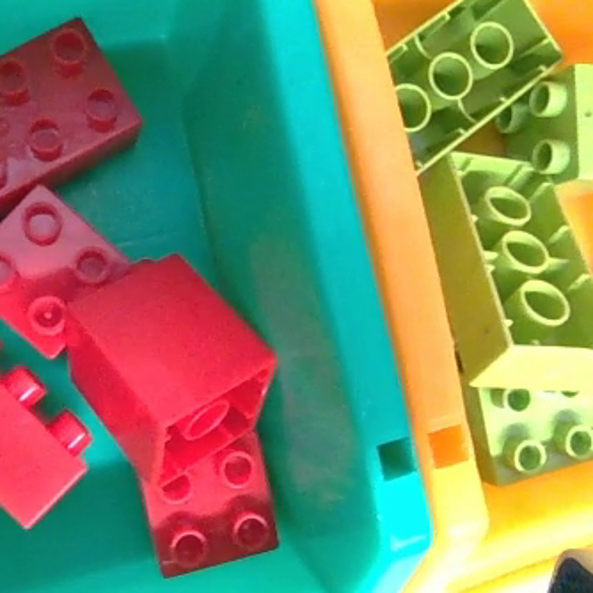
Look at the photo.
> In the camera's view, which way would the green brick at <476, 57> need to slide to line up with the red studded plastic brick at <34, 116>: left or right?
left
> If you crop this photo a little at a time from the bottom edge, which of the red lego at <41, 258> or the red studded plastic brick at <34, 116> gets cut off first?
the red lego
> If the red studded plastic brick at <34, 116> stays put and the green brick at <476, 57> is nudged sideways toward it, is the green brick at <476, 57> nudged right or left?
left
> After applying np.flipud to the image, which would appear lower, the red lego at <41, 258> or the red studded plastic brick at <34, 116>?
the red studded plastic brick
